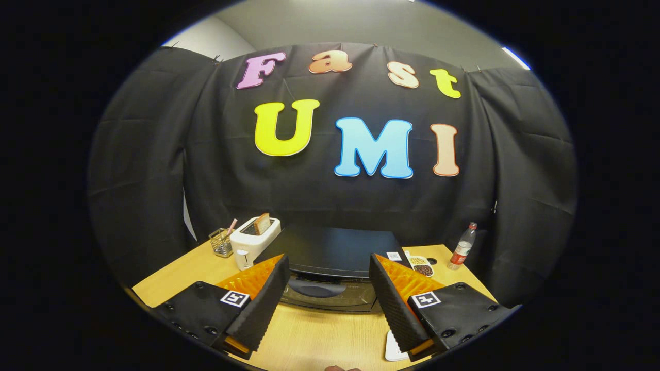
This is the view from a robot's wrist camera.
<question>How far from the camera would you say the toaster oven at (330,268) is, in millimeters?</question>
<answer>Looks like 281 mm.</answer>
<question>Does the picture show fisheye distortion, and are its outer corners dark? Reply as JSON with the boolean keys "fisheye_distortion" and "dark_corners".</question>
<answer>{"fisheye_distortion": true, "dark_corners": true}</answer>
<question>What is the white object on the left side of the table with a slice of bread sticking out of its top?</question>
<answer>It is a toaster.</answer>
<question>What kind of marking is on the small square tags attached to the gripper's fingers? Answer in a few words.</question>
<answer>black-and-white fiducial marker pattern</answer>
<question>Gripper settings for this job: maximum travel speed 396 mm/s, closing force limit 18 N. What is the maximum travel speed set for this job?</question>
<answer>The maximum travel speed is 396 mm/s.</answer>
